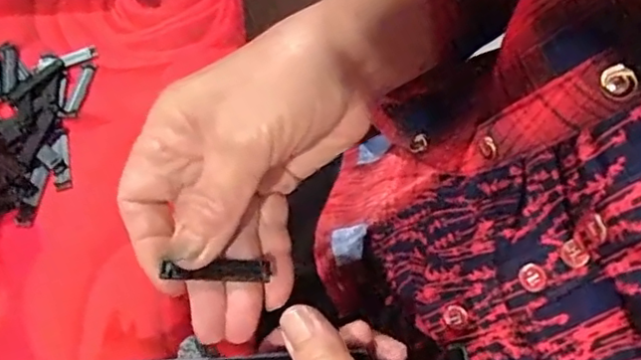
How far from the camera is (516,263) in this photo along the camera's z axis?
0.269 meters

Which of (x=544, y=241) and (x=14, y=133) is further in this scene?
(x=14, y=133)

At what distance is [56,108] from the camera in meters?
0.399

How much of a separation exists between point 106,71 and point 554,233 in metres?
0.309

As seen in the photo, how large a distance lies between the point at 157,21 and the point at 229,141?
242mm

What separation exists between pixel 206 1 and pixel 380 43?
23.7 centimetres

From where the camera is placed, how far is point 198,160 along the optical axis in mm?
258

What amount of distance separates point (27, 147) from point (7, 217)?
47mm

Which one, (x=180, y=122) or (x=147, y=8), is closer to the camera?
(x=180, y=122)

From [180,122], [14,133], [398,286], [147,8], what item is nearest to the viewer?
[180,122]

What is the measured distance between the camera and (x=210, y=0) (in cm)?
45.4

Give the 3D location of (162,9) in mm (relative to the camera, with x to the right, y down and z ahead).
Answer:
(-116, -125, 441)

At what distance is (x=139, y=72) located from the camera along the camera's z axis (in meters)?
0.414

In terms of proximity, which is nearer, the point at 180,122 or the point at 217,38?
the point at 180,122

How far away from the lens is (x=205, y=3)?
45.2 centimetres

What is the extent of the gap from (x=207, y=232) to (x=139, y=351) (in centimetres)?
11.8

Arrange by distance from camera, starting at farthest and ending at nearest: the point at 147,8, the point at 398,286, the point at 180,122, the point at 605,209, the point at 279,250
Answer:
the point at 147,8
the point at 398,286
the point at 279,250
the point at 180,122
the point at 605,209

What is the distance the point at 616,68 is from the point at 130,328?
0.271m

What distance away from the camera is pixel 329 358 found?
233mm

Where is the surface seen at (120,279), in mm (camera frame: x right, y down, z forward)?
(-116, 58, 349)

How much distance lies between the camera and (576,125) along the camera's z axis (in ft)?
0.752

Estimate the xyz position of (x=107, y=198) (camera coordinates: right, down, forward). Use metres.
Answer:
(-0.133, 0.012, 0.376)

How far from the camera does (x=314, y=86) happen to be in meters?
0.235
